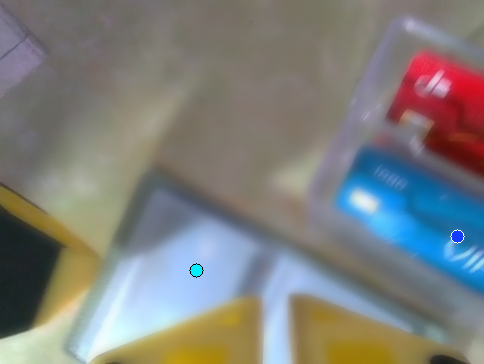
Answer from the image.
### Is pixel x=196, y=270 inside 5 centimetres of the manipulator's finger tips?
no

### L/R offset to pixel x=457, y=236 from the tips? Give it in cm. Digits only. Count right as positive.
+6.5

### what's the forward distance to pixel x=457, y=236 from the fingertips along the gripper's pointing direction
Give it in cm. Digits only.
5.1

